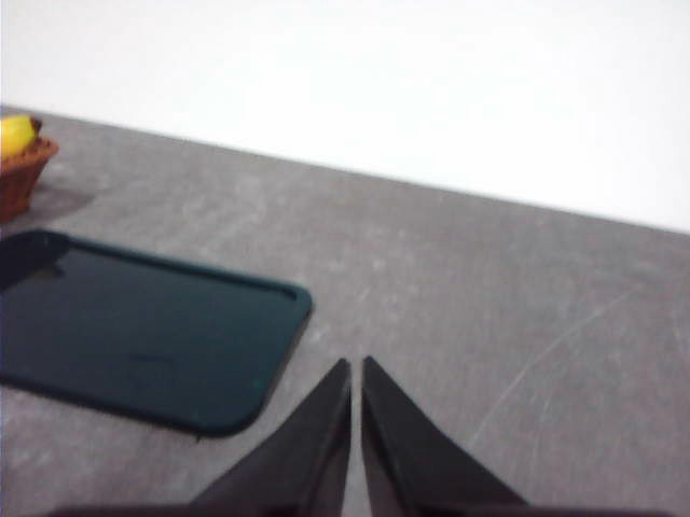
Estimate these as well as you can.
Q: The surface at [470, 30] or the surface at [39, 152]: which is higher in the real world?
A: the surface at [470, 30]
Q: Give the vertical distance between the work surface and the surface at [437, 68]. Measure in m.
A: about 0.161 meters
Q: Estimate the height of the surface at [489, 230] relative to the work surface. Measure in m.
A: about 0.000 meters
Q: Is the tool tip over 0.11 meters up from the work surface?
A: yes
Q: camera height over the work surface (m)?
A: about 0.225 meters
